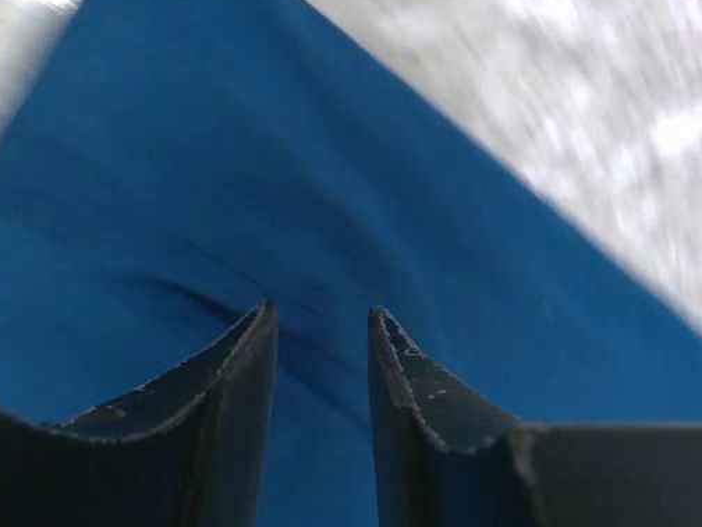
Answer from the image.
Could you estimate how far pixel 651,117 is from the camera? The depth is 0.25 meters.
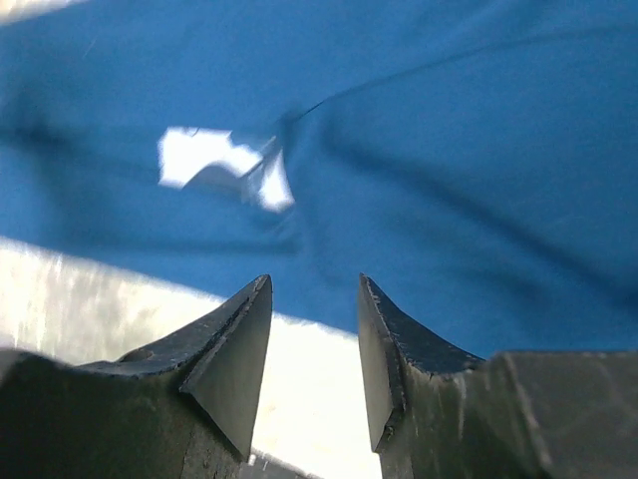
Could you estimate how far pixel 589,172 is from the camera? The depth is 0.17 meters.
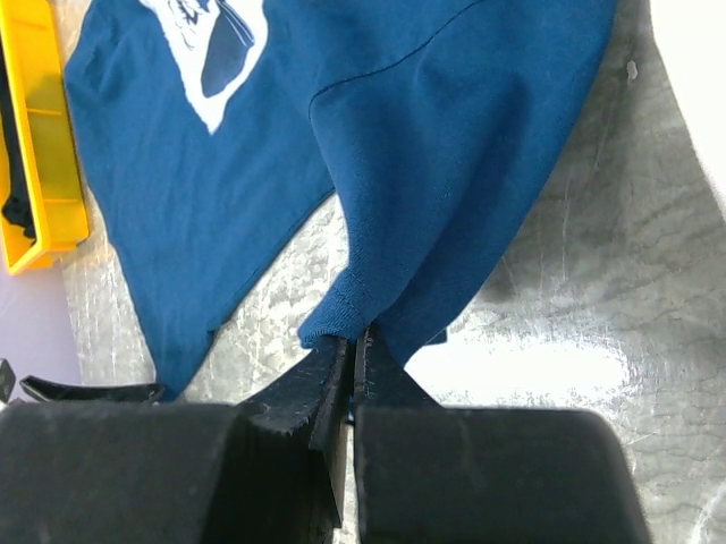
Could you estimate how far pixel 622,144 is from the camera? The depth is 0.17 meters.
